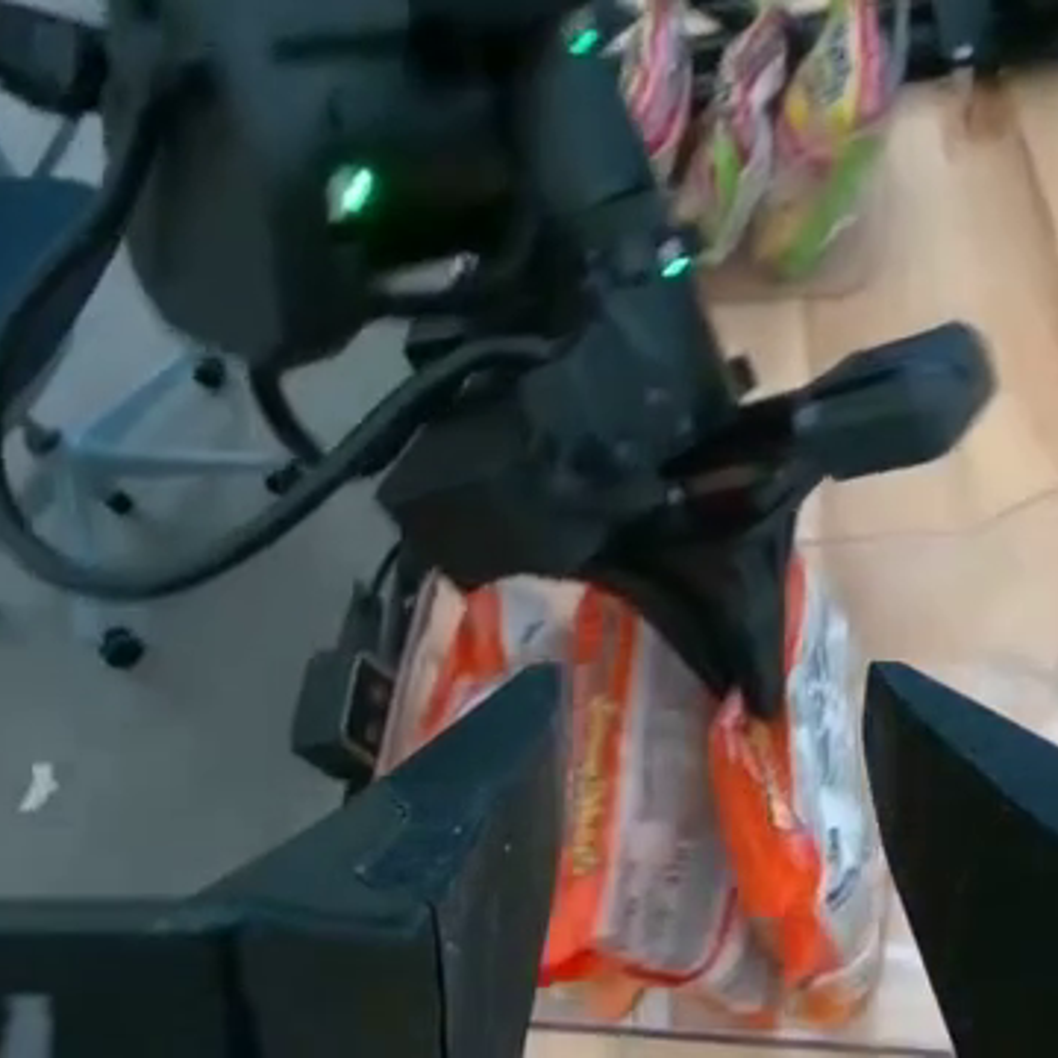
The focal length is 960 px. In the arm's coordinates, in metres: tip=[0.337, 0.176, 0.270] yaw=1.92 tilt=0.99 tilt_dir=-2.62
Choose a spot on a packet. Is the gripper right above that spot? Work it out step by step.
Packet: pixel (836, 101)
Going straight down, the gripper lands at: (860, 1019)
Gap right in the picture ≈ 0.043 m (as if seen from straight overhead; perspective puts the point's pixel left of the landing spot)
Gap up in the picture ≈ 0.401 m
Picture right, in the arm's axes = (cos(yaw), sin(yaw)) = (cos(1.92), sin(1.92)) = (-0.342, 0.940)
Picture up, in the arm's axes = (-sin(yaw), cos(yaw)) = (-0.940, -0.342)
Move = gap right × picture right + gap up × picture up = 0.043 × (-0.342, 0.940) + 0.401 × (-0.940, -0.342) = (-0.392, -0.097) m
New position = tip + move = (0.337, 0.176) + (-0.392, -0.097) = (-0.055, 0.079) m
Distance to move = √((-0.392)² + (-0.097)²) = 0.404 m
Lined up (within 0.02 m)? 0.404 ≥ 0.02, so no
